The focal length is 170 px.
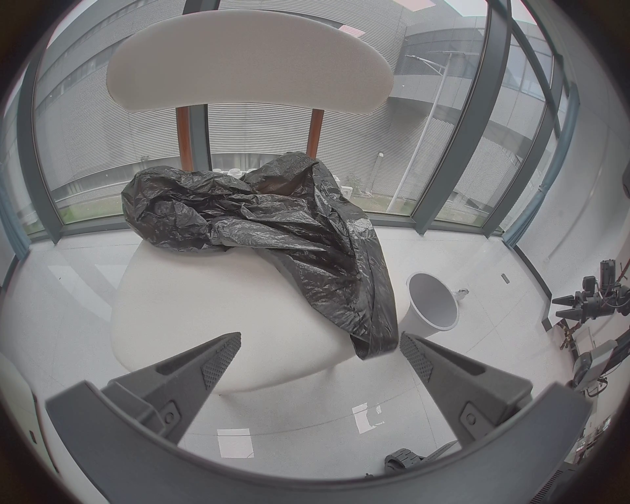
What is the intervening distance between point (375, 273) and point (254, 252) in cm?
13.7

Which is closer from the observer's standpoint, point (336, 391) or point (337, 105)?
point (337, 105)

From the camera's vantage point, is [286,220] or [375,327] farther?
[286,220]

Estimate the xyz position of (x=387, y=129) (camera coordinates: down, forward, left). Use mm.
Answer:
(-651, 743, -378)

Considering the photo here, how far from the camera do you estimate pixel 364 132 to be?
73.9cm

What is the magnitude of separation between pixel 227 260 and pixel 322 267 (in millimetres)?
107

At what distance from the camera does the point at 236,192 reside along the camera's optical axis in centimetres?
19.8

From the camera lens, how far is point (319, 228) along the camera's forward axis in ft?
0.63

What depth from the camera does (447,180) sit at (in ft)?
2.97

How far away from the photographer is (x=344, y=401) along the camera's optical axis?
1.403 feet

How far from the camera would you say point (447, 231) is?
147.6 centimetres

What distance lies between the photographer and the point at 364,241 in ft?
0.49

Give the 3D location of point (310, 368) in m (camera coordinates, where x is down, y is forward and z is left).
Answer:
(0.107, 0.138, 0.005)

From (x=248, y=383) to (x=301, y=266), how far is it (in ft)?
0.38

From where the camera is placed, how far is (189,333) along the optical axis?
121 mm

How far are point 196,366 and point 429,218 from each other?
1418 millimetres

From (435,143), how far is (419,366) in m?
1.27

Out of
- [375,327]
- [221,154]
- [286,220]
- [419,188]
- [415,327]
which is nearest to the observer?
[375,327]

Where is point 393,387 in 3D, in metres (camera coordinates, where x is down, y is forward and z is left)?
(0.482, 0.477, -0.278)

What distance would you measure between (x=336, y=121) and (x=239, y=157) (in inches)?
19.17

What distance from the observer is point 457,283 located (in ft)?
3.17

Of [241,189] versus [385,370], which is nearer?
[241,189]

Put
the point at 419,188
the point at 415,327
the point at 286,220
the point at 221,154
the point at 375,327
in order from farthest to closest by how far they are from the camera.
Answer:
the point at 419,188 > the point at 221,154 > the point at 415,327 > the point at 286,220 > the point at 375,327
